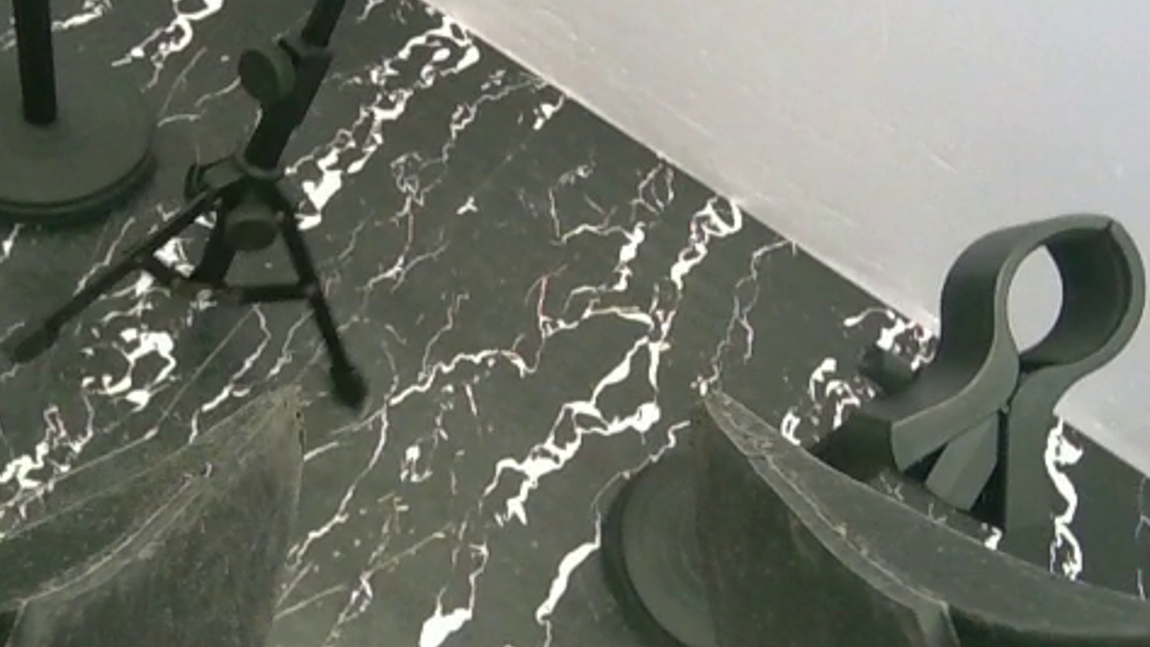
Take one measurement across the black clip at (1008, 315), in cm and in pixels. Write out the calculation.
Actual span: about 8.8 cm
Endpoints: (931, 489), (1051, 220)
Apparent span = sqrt((1051 - 931)^2 + (489 - 220)^2) = 295 px
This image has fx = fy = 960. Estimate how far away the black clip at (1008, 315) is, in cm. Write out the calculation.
Depth = focal length * actual span / apparent span = 960 * 8.8 / 295 = 28.6 cm
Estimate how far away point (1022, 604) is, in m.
0.069
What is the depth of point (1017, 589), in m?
0.074
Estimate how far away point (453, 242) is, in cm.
54.8
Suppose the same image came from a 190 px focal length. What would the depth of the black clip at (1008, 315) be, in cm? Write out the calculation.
Depth = focal length * actual span / apparent span = 190 * 8.8 / 295 = 5.7 cm
